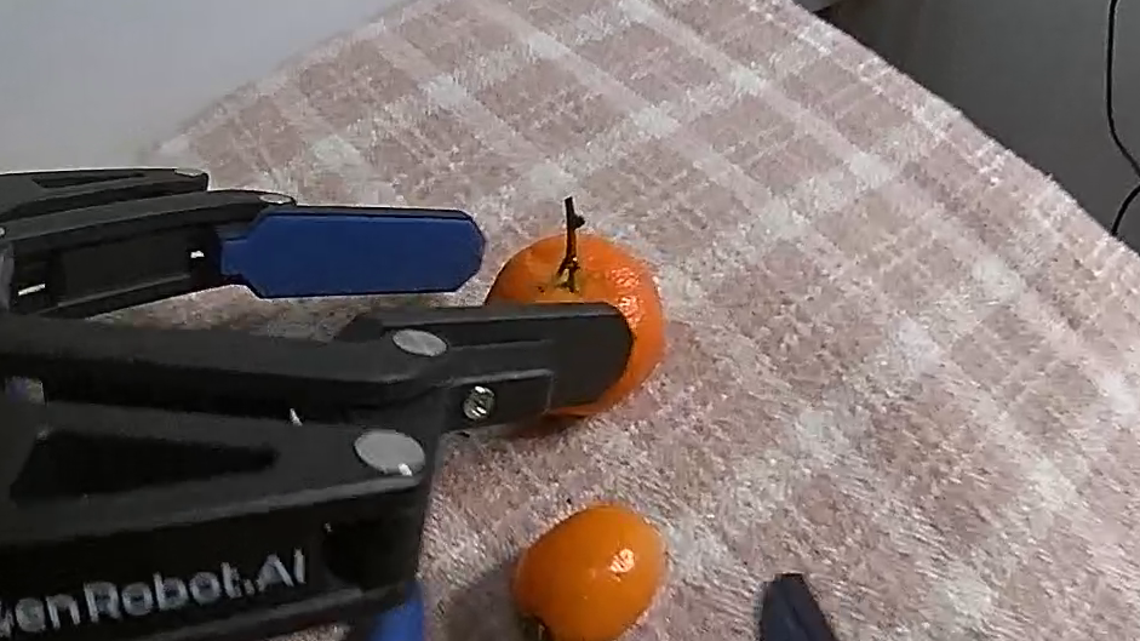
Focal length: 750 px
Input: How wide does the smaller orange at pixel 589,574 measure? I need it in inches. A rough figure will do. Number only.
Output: 1
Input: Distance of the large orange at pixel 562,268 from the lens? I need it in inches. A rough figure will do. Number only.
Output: 6
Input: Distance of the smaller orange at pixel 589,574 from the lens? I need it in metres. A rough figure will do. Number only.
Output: 0.13
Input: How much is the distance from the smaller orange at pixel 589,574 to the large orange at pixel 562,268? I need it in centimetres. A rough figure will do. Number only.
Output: 6
